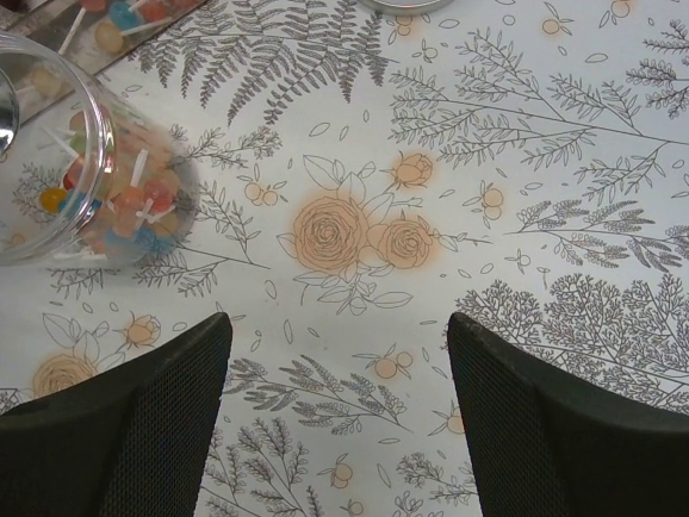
How far is the point at (684, 162) from where the picture was taken, in cm? Format: JSON
Answer:
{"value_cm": 24.2}
How far is the point at (26, 394) from where the picture was taken, in cm? Format: JSON
Answer:
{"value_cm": 26.0}
How far is the point at (366, 502) from where the picture was taken, in cm? Format: JSON
Answer:
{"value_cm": 24.6}
How far is the point at (421, 279) from where the picture was taken, in cm? Format: JSON
Answer:
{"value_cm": 24.9}
How far is the point at (678, 366) from where the picture was taken, in cm? Format: JSON
Answer:
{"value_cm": 23.8}
How far is the point at (608, 285) from where the picture was taken, in cm? Format: JSON
Answer:
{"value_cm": 24.2}
From the camera's point of view, is the point at (28, 275) more than 18 centimetres away? Format: JSON
Answer:
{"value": true}
How far off is the point at (28, 275) from the point at (366, 502), in cm? Format: JSON
Answer:
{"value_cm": 22.7}
